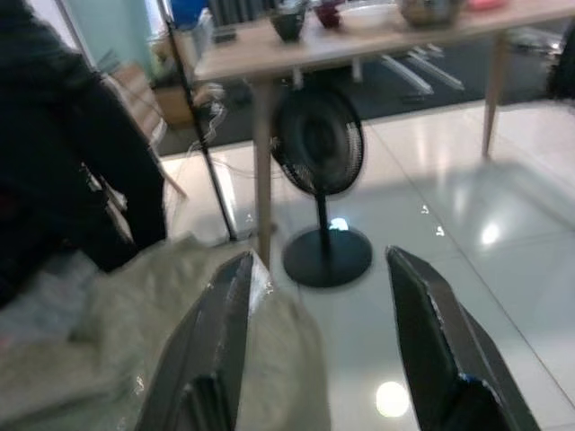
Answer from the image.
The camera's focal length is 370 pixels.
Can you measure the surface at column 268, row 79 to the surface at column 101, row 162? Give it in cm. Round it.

Around 41 cm

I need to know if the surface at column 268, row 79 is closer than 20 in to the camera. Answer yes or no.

No

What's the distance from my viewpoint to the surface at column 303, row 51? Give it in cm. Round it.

Around 78 cm

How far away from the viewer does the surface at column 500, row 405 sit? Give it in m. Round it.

Around 0.06 m

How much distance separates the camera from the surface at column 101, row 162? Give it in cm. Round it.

Around 81 cm

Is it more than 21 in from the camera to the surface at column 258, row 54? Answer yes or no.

Yes

